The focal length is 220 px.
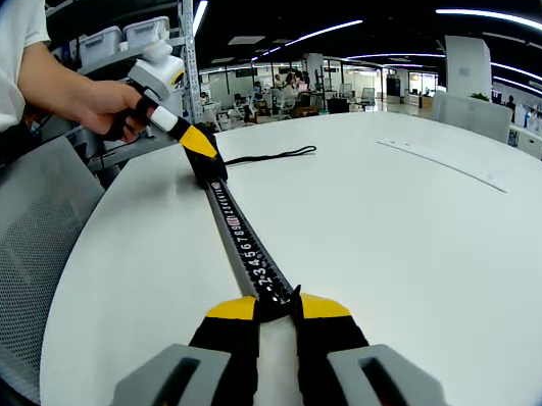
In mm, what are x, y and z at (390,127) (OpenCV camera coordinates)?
(377, -239, 578)

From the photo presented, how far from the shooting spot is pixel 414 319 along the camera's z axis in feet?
0.320

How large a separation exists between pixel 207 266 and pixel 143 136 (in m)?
1.391

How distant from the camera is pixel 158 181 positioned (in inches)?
14.16

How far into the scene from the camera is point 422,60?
3.947 meters

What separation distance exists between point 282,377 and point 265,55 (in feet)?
21.313

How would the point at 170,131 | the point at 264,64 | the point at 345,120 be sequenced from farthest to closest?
the point at 264,64 > the point at 345,120 > the point at 170,131

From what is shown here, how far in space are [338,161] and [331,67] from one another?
628.7cm

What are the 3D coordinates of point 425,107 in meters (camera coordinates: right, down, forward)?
(3.960, -2.430, 4.111)

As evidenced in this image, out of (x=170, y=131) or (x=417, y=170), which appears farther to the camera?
(x=417, y=170)

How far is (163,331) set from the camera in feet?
0.368

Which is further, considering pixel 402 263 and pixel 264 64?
pixel 264 64

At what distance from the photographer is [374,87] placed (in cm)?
516.8

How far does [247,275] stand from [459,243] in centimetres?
18.8

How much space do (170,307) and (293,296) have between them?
89 millimetres

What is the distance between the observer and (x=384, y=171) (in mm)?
288

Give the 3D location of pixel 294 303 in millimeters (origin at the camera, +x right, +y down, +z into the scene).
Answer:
(12, 56, 110)

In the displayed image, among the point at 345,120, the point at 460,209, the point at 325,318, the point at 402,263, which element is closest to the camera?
the point at 325,318

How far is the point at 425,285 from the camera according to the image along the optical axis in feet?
0.384

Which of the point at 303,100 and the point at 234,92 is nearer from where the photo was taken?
the point at 303,100

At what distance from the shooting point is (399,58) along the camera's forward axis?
4.420m

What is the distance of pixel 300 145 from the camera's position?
17.55 inches

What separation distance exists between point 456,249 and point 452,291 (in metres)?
0.051
